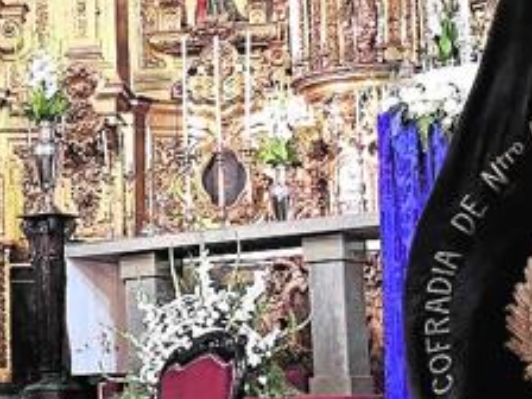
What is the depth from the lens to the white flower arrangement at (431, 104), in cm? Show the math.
Opposite edges: (384, 103), (465, 102)
Real span across the view ≈ 25.1 cm
Span in the image = sqrt((465 - 384)^2 + (103 - 102)^2) = 81 px
Focal length ≈ 1440 px
Distance = focal length * real span / span in the image = 1440 * 25.1 / 81 = 446.2 cm
